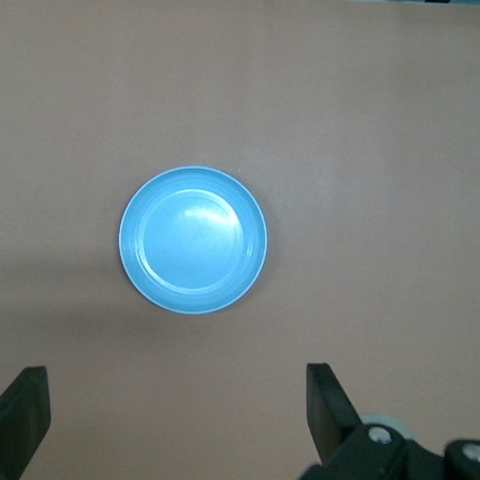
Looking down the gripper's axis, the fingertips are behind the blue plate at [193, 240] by 439 mm.
